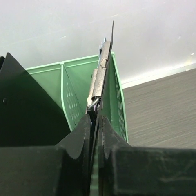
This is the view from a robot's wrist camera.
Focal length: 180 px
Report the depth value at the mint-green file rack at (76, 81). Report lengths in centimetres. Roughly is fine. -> 31 cm
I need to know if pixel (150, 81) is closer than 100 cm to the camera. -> yes
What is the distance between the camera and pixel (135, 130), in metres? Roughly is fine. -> 0.49 m
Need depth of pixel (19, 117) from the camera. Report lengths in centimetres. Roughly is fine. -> 24 cm
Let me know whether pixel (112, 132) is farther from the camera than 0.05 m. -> yes
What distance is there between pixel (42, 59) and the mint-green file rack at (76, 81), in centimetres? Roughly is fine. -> 19 cm
